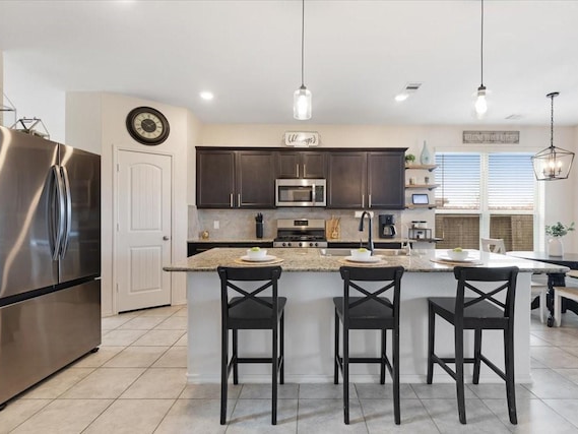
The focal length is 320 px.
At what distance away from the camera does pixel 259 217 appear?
4.86 meters

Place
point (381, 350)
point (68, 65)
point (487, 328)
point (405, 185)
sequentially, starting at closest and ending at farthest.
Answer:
point (487, 328), point (381, 350), point (68, 65), point (405, 185)

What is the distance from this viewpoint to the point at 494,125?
4932 mm

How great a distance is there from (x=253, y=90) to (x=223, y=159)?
1.31 m

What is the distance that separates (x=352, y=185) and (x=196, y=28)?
9.69 ft

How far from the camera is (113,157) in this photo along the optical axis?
12.9 feet

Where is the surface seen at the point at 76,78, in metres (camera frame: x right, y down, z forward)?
(-2.29, -1.49, 3.55)

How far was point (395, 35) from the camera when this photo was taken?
2.57 m

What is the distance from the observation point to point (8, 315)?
2091 mm

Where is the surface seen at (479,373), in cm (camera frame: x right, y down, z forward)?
(140, 114, 229)

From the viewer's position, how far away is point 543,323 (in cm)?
349

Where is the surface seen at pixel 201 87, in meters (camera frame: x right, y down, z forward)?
(-1.00, -1.49, 3.74)

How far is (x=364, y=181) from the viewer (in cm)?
476

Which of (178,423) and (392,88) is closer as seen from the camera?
(178,423)

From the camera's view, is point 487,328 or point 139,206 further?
point 139,206

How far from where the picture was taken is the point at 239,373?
2.37 meters

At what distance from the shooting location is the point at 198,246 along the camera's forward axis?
14.9 ft

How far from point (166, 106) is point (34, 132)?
1.99m

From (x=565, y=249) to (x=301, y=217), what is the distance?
429 cm

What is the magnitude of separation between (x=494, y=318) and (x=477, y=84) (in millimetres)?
2724

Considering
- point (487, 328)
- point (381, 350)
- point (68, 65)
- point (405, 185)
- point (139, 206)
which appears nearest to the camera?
point (487, 328)

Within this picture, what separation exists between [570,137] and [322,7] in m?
5.06

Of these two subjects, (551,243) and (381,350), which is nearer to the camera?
(381,350)
